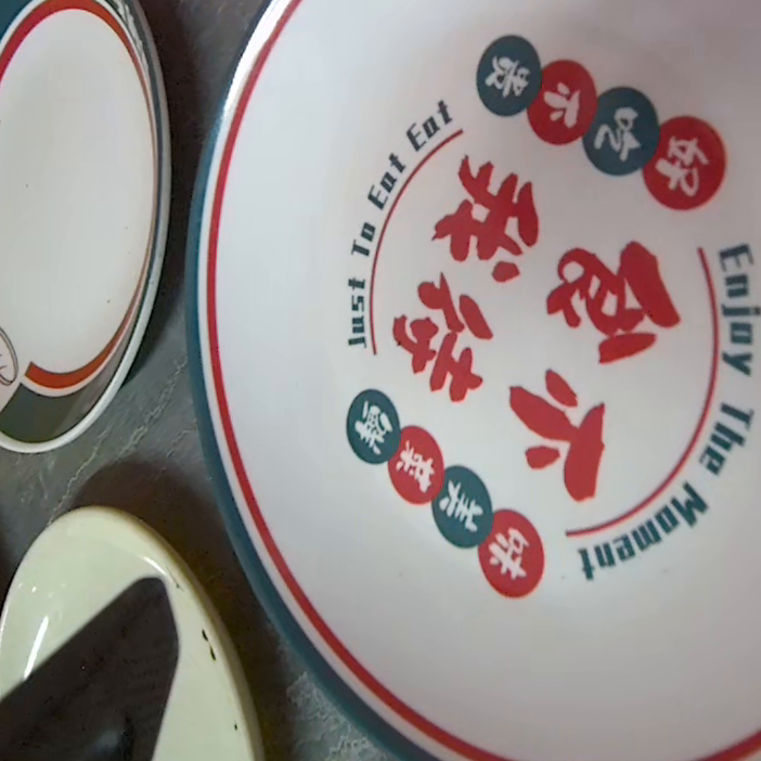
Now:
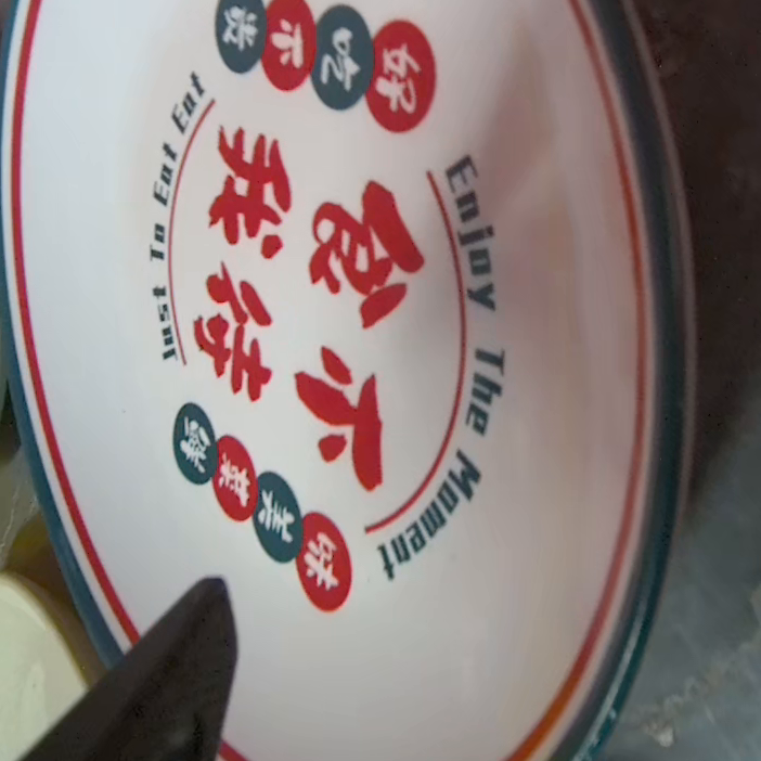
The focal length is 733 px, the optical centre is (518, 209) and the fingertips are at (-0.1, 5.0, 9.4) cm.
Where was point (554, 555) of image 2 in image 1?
out of view
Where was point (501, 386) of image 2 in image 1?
[744, 438]
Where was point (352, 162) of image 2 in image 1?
[615, 221]
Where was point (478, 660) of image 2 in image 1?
[690, 664]
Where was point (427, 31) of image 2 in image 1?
[723, 134]
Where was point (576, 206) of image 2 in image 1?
out of view
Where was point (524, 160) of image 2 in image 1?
out of view
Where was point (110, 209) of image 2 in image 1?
[314, 199]
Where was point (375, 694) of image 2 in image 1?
[559, 674]
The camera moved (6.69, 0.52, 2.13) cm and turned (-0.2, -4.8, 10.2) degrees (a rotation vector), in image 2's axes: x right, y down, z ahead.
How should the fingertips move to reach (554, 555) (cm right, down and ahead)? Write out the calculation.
Same point in image 1: out of view, so can't triangulate
Depth by eye: about 10.8 cm
Right of the camera: about 0.5 cm
Down from the camera: about 4.8 cm
From the fingertips = (right, down, depth) - fingertips = (0.5, 4.8, 10.8) - (-0.1, 5.0, 9.4) = (0.6, -0.2, 1.4) cm
If I closed now, would that point be between the fingertips? maybe
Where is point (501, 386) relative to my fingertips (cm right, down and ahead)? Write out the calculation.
Same point in image 1: (744, 438)
Lens distortion: small
With the camera's turn undone = (744, 438) rotated by (0.2, 4.8, -10.2) degrees = (851, 392)
Disparity in x = 851 - 501 = 350 px
Pixels from centre = 851 - 518 = 333 px
Depth = (focal length * move right - pixels from centre * move ahead) / disparity = (733 * 6.69 - 333 * 2.13) / 350 = (4903.77 - 709.29) / 350 = 4194.48 / 350 = 12.0 cm
Right of the camera: about -0.3 cm
Down from the camera: about 2.7 cm
From the fingertips = (right, down, depth) - fingertips = (-0.3, 2.7, 12.0) - (-0.1, 5.0, 9.4) = (-0.2, -2.3, 2.6) cm
If I closed now, would that point be between the fingertips? no
